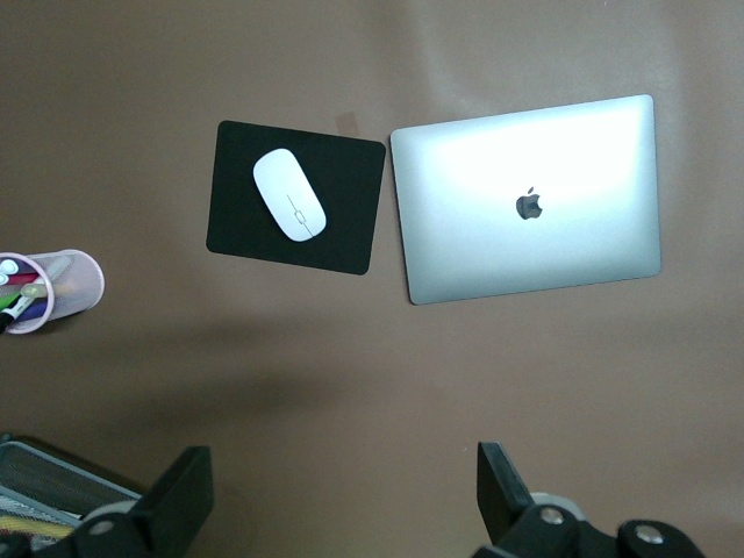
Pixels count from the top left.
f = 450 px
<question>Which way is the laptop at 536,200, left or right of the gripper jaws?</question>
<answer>right</answer>
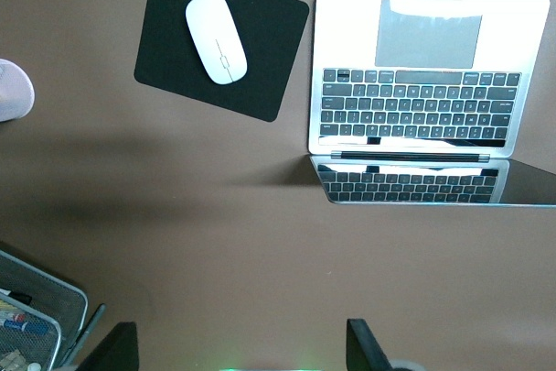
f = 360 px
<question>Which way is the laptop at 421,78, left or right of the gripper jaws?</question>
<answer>right</answer>
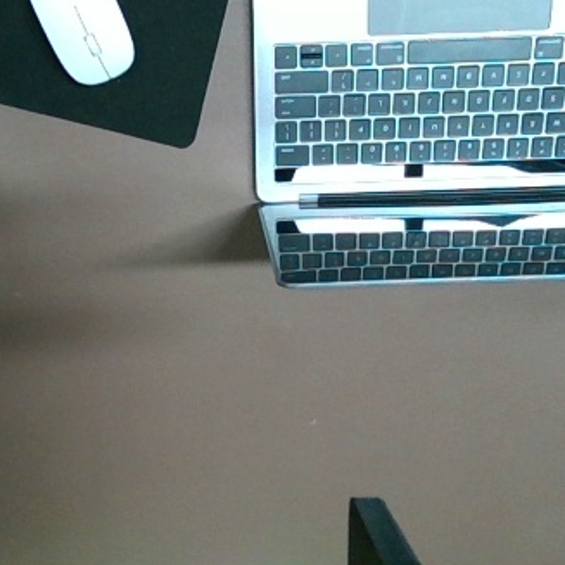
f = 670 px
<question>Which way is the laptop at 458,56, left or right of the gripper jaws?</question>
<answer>right</answer>
